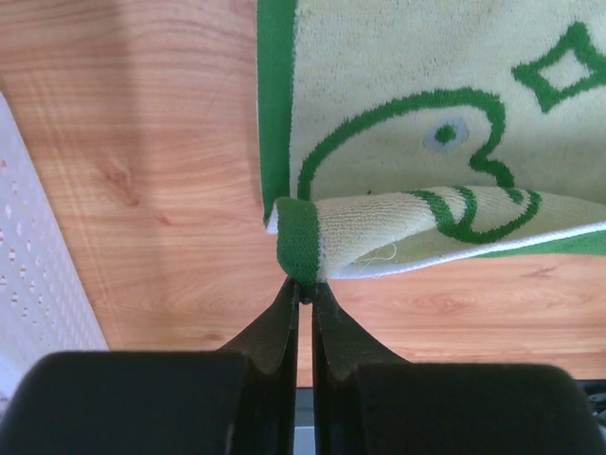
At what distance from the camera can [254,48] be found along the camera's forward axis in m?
0.15

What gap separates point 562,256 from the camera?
0.25m

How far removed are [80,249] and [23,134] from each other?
8.4cm

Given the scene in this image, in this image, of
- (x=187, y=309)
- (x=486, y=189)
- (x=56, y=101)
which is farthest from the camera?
(x=187, y=309)

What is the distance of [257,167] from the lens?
19.1cm

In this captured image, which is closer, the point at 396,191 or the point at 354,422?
the point at 354,422

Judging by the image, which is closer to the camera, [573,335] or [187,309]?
[187,309]

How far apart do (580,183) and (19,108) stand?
28.4 cm

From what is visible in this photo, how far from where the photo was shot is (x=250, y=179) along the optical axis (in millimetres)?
197

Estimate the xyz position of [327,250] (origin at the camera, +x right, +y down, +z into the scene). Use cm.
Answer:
(0.6, 0.7, 13.2)

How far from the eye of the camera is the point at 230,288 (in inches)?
10.58

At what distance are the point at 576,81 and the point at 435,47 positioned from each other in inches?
2.67

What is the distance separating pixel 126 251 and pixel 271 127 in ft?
0.44

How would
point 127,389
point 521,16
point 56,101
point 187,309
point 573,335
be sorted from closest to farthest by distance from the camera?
point 127,389 → point 521,16 → point 56,101 → point 187,309 → point 573,335

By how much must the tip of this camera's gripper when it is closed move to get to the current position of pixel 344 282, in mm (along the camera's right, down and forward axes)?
(26, 17, 118)

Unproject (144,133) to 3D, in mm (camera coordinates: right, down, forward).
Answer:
(-78, -46, 174)

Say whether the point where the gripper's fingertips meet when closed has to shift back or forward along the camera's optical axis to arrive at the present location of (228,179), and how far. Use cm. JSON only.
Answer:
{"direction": "forward", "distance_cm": 4.7}

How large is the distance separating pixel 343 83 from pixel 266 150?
0.153 ft

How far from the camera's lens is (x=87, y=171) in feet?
0.62

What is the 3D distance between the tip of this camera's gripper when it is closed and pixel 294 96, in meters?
0.08

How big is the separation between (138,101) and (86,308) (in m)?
0.18

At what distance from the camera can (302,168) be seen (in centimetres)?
18.7

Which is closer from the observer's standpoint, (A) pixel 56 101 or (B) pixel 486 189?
(A) pixel 56 101

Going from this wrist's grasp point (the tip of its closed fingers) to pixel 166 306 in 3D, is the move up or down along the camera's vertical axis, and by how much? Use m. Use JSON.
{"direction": "down", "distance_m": 0.038}

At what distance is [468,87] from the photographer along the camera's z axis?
0.530ft

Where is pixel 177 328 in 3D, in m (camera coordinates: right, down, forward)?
(-0.110, 0.082, 0.308)

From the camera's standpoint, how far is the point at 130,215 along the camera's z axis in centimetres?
21.2
